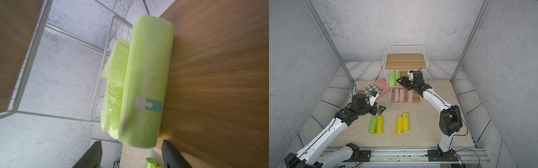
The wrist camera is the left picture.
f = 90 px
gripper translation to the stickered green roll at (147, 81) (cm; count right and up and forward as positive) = (1, 5, 2)
